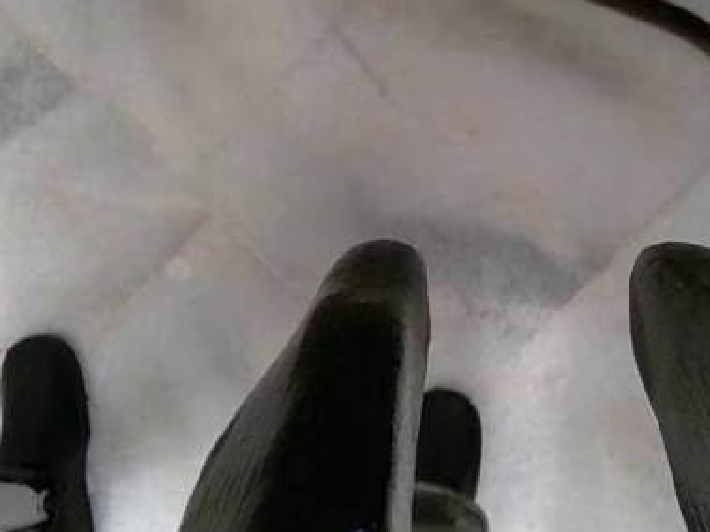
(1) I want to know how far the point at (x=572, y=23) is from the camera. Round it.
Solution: 65 cm from the camera.
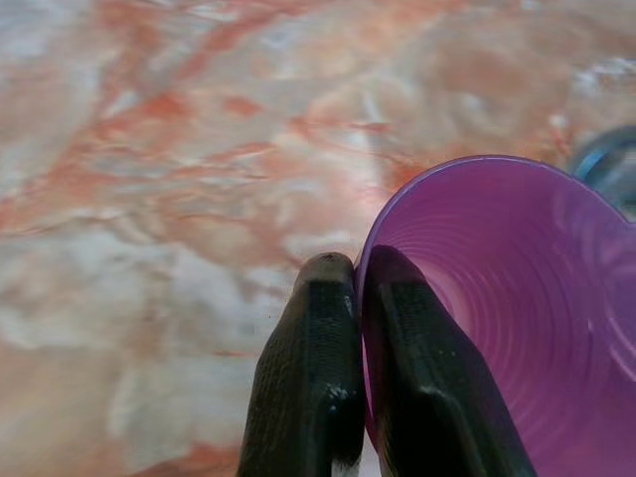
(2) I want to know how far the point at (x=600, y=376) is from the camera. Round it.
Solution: 11 cm from the camera.
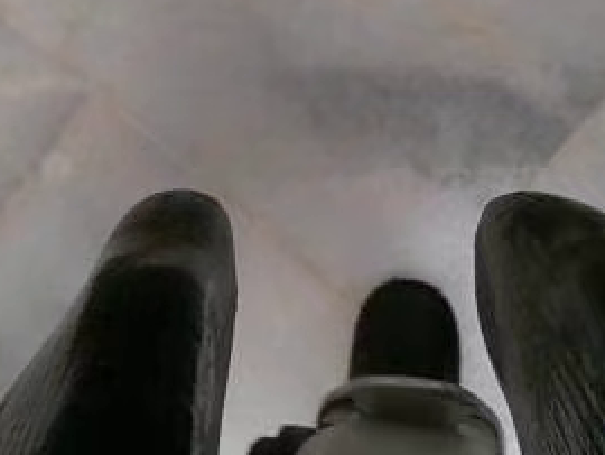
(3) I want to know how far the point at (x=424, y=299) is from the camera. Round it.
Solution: 62 cm from the camera.
